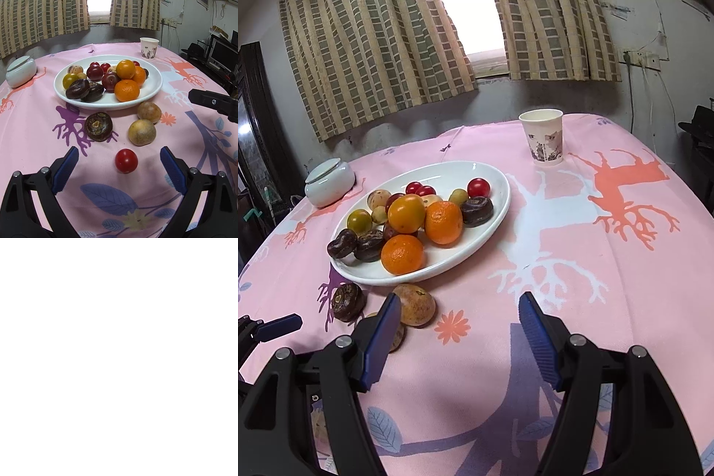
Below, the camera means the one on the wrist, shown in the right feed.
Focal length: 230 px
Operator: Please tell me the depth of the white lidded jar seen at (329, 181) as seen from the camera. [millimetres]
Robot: 429 mm
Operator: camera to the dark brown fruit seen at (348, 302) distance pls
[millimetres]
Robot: 197 mm
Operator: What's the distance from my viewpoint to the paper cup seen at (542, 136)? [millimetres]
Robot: 308 mm
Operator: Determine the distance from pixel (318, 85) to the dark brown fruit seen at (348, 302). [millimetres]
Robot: 1246 mm
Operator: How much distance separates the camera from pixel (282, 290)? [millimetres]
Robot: 258 mm
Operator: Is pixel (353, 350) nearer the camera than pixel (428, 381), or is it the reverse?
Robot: pixel (353, 350)
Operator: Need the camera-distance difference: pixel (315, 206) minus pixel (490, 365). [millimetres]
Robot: 311 mm
